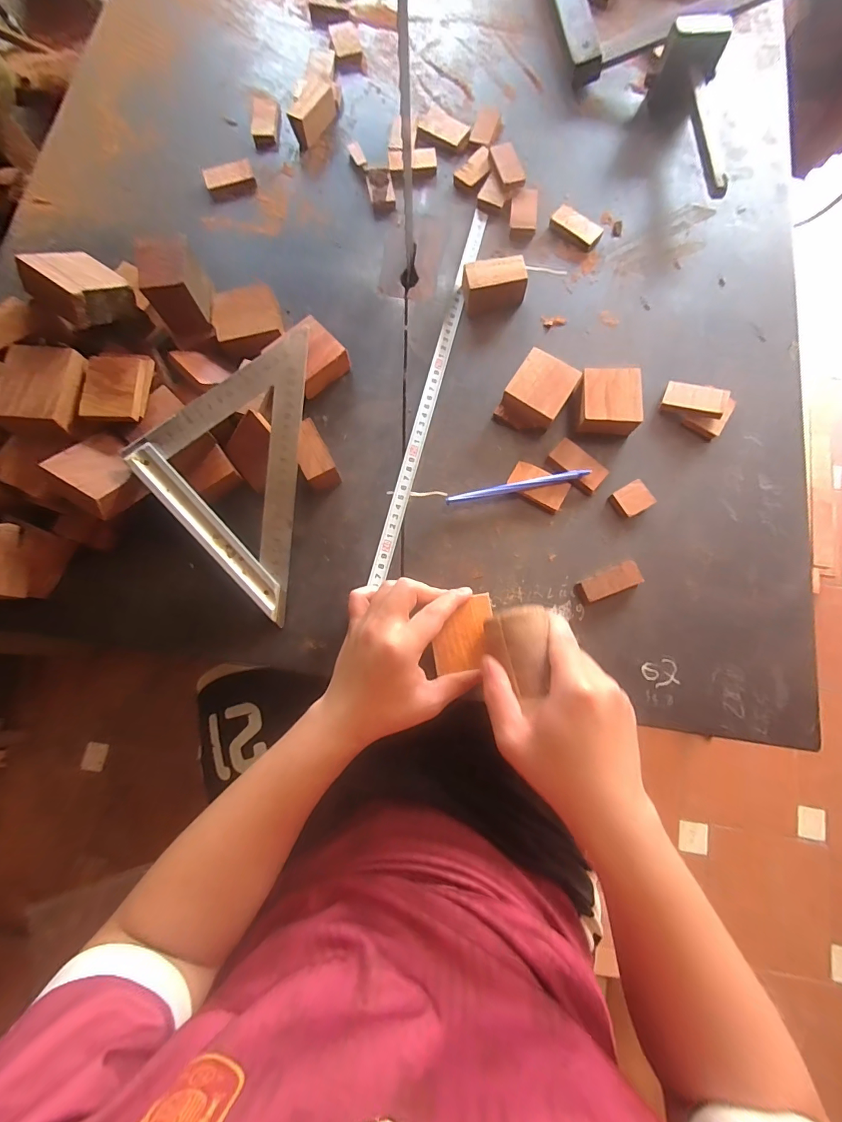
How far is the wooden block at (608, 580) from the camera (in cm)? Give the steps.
Opposite edges: (577, 596), (640, 571)
Real size ~ 6.2 cm
Size in the image = sqrt((640 - 577)**2 + (596 - 571)**2) = 68 px
Focal length ~ 430 px
Distance from the camera = focal length * real size / size in the image = 430 * 6.2 / 68 = 39.2 cm
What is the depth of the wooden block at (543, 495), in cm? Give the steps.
Opposite edges: (511, 471), (564, 501)
Real size ~ 5.8 cm
Size in the image = sqrt((564 - 511)**2 + (501 - 471)**2) = 61 px
Distance from the camera = focal length * real size / size in the image = 430 * 5.8 / 61 = 40.9 cm
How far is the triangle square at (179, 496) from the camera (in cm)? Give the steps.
Opposite edges: (282, 337), (282, 627)
Real size ~ 24.8 cm
Size in the image = 627 - 337 = 290 px
Distance from the camera = focal length * real size / size in the image = 430 * 24.8 / 290 = 36.8 cm
